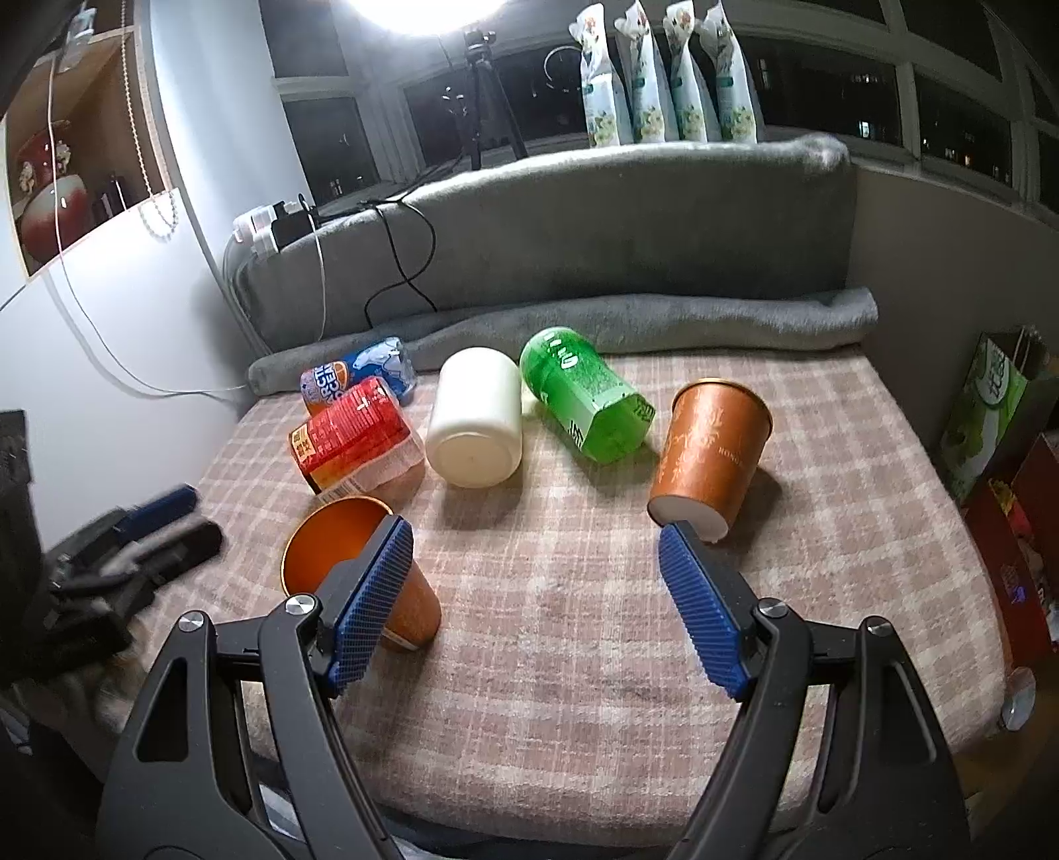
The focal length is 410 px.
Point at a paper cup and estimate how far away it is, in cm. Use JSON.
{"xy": [722, 425], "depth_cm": 22.1}
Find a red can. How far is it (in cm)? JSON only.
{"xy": [362, 443], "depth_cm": 29.2}
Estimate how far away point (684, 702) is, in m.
0.159
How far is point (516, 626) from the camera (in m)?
0.217
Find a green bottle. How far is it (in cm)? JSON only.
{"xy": [604, 413], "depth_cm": 27.1}
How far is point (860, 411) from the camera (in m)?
0.267
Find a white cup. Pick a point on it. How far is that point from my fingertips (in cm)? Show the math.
Where the fingertips would meet: pixel (535, 531), depth ≈ 12.9 cm
White cup: pixel (476, 419), depth ≈ 27.4 cm
Forward = object depth - fingertip depth = 27.4 - 12.9 = 14.5 cm
Right of the fingertips ≈ -3.9 cm
Down from the fingertips ≈ -3.6 cm
Straight-line distance = sqrt(forward^2 + right^2 + down^2) = sqrt(14.5^2 + (-3.9)^2 + (-3.6)^2) = 15.4 cm
